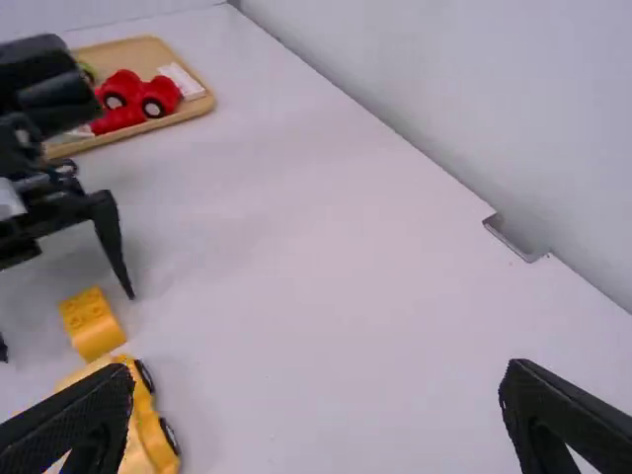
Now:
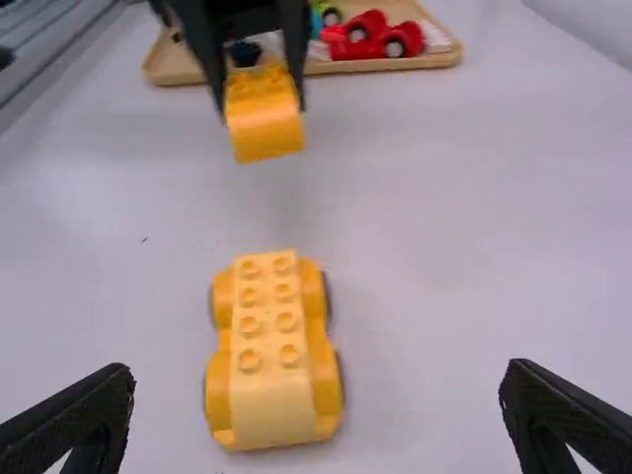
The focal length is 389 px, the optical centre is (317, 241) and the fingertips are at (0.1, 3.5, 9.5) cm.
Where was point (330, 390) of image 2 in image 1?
[162, 450]
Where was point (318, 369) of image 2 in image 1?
[148, 440]
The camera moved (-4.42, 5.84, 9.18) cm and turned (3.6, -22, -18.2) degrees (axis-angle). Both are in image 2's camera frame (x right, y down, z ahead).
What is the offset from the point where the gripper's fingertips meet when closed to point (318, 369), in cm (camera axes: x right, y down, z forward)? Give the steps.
Match in image 1: (148, 440)
Lens distortion: small
Without the rotation = (148, 440) rotated by (-3.6, 22, 18.2) degrees = (251, 412)
Parallax in x = 251 - 318 = -67 px
Pixels from centre = 251 - 317 = -66 px
Depth = (focal length × move right - pixels from centre × move ahead) / parallax = (389 × (-4.42) - (-66) × 9.18) / (-67) = (-1719.38 - (-605.88)) / (-67) = -1113.5 / (-67) = 16.6 cm
Right of the camera = (x - centre x) × depth / focal length = (318 - 317) × 16.6 / 389 = 0.0 cm
Down from the camera = (y - centre y) × depth / focal length = (369 - 241) × 16.6 / 389 = 5.5 cm
From the fingertips = (right, down, depth) - fingertips = (0.0, 5.5, 16.6) - (0.1, 3.5, 9.5) = (-0.1, 2.0, 7.1) cm
Between the fingers? no
